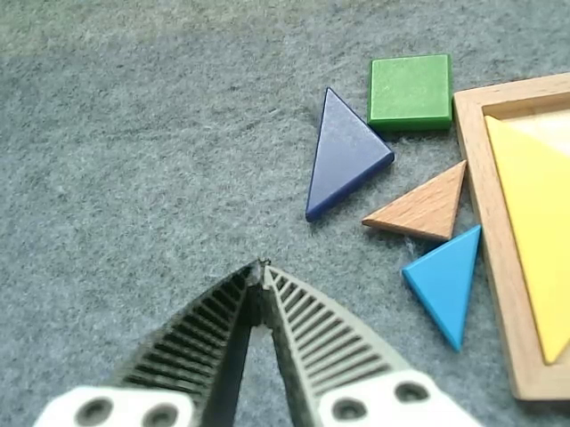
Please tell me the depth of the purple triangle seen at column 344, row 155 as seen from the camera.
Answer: about 6.8 inches
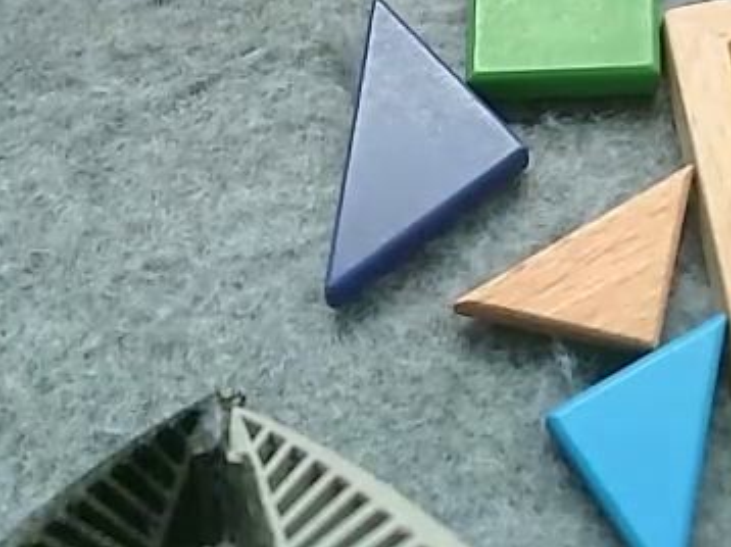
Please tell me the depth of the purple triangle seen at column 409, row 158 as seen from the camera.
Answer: about 6.9 inches
